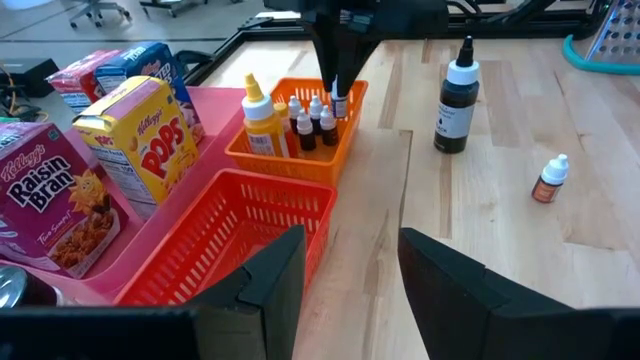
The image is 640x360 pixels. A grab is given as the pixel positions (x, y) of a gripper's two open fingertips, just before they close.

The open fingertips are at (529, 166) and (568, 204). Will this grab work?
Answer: Yes

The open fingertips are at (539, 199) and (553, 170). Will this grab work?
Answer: Yes

